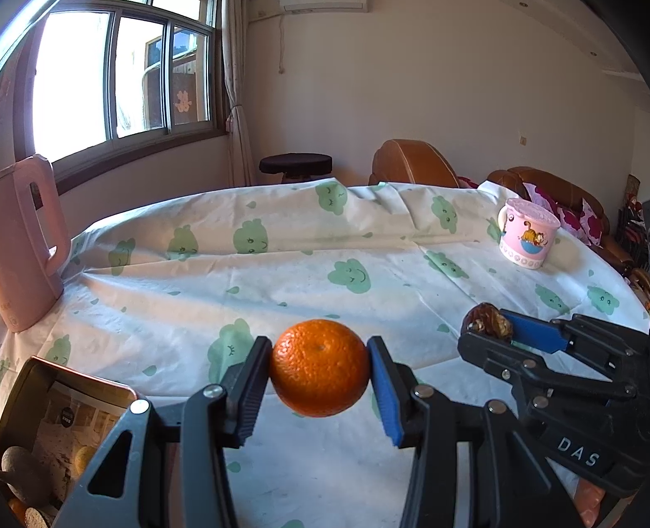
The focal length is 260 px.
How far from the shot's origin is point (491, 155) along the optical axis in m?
2.016

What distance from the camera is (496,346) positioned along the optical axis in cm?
10.5

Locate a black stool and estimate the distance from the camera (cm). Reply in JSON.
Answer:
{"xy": [295, 164], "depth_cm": 184.1}

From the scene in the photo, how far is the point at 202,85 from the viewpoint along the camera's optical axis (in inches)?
61.65

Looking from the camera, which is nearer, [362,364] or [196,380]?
[362,364]

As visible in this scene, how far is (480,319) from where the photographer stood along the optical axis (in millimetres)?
127

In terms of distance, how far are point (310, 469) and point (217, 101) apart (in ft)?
7.876

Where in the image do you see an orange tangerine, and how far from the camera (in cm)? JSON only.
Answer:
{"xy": [320, 367], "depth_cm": 9.4}

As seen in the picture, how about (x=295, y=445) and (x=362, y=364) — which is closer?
(x=362, y=364)

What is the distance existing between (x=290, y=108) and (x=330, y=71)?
0.527m

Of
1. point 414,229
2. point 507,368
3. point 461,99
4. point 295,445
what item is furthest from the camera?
point 461,99

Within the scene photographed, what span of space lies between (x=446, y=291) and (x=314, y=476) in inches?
8.35

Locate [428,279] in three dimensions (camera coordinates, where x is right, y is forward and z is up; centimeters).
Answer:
(11.6, 26.8, -1.6)

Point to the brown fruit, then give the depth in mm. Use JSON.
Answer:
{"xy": [486, 322], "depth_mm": 124}

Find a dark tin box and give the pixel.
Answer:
[38, 435]

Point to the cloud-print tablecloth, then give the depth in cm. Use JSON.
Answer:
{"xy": [284, 260], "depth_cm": 29.3}

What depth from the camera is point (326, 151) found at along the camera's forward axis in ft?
7.374

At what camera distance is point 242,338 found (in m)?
0.192

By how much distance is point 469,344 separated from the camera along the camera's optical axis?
0.120 metres

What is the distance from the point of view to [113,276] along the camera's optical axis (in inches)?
9.62

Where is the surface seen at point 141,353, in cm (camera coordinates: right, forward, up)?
(-15.7, 16.7, -7.5)

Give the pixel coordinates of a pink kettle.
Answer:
(21, 239)

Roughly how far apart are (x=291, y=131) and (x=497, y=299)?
2381 millimetres
